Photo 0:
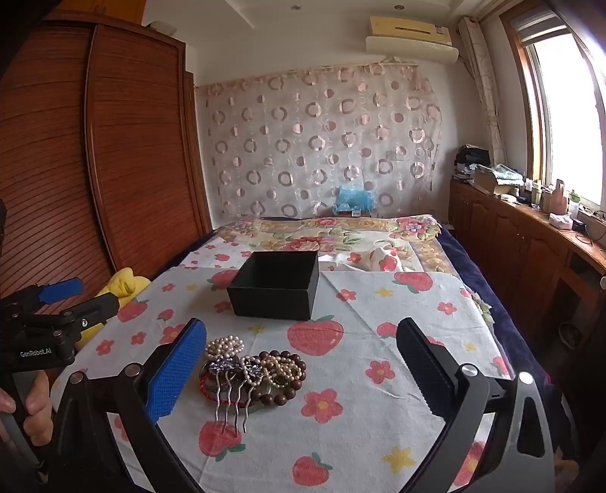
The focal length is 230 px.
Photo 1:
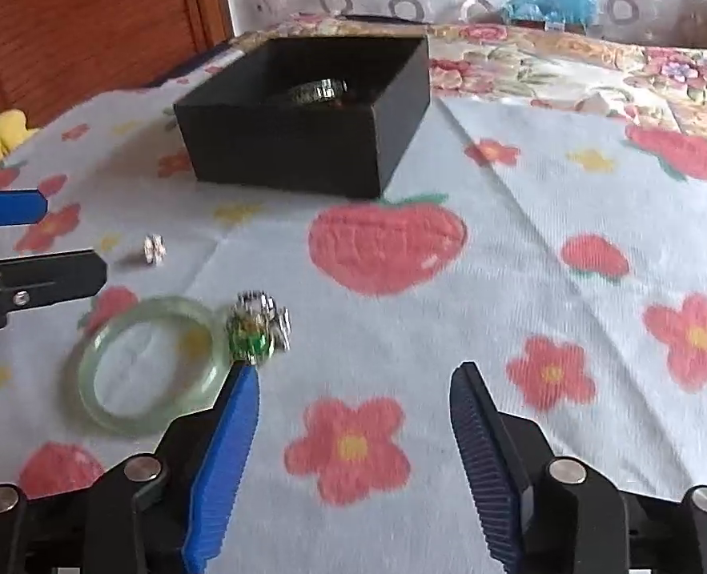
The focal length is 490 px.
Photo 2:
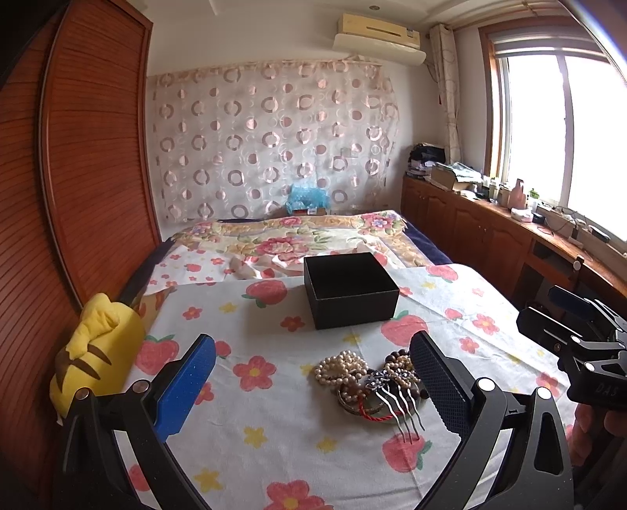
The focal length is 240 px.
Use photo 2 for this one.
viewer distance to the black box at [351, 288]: 0.44 m
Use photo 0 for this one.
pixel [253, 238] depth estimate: 1.37 m
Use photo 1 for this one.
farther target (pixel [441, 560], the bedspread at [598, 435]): the bedspread at [598, 435]
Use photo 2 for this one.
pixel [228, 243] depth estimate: 1.25 m
